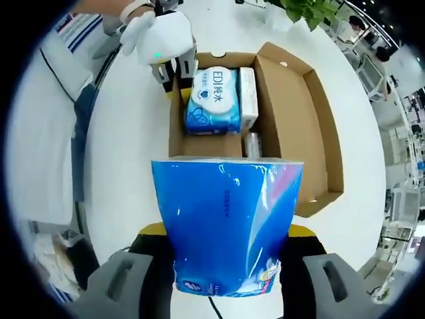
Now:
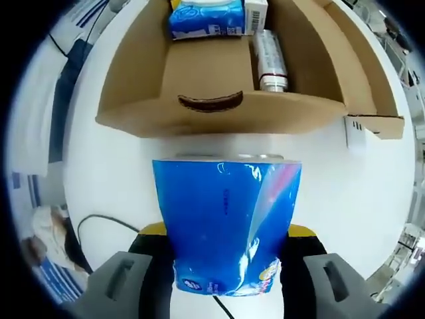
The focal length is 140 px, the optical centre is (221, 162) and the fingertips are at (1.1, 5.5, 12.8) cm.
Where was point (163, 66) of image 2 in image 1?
[180, 151]
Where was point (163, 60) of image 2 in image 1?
[180, 148]
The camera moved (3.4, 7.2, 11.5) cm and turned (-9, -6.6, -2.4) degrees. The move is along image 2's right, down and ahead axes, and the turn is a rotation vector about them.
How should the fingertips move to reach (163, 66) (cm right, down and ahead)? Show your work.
Match in image 1: (180, 151)
Lens distortion: too large to triangulate
Depth ≈ 13.7 cm
Right of the camera ≈ -7.5 cm
Down from the camera ≈ -12.3 cm
Offset = (right, down, depth) − fingertips = (-7.5, -12.3, 13.7) − (1.1, 5.5, 12.8) = (-8.6, -17.8, 0.9) cm
Between the fingers? no
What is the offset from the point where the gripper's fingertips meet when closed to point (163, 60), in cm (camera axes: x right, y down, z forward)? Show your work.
Match in image 1: (180, 148)
Lens distortion: too large to triangulate
Depth ≈ 13.5 cm
Right of the camera ≈ -7.5 cm
Down from the camera ≈ -13.2 cm
Offset = (right, down, depth) − fingertips = (-7.5, -13.2, 13.5) − (1.1, 5.5, 12.8) = (-8.6, -18.7, 0.7) cm
Between the fingers? no
